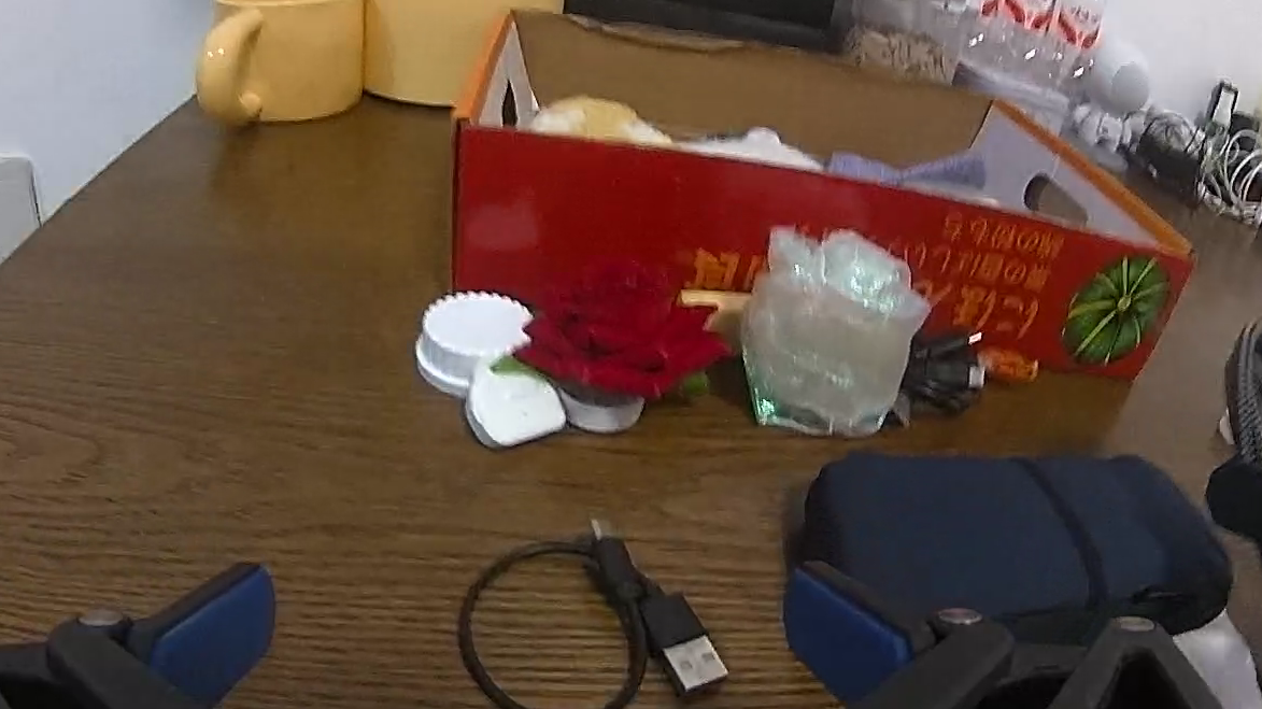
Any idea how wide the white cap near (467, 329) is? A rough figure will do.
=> That'd be about 4cm.
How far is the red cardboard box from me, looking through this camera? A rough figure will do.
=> 27cm from the camera.
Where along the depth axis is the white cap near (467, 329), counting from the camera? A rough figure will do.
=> The white cap near (467, 329) sits about 26cm away.
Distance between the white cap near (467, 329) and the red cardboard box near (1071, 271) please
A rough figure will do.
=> Estimated: 24cm.
